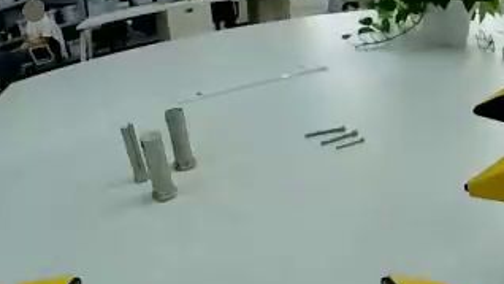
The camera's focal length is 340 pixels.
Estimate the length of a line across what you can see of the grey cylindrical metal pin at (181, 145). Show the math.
Real span ≈ 6.9 cm
Endpoints: (174, 107), (186, 170)
Span in pixels = √((186 - 174)² + (170 - 107)²) = 64 px
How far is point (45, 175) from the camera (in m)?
0.380
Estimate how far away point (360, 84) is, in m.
0.520
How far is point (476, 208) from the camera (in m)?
0.229
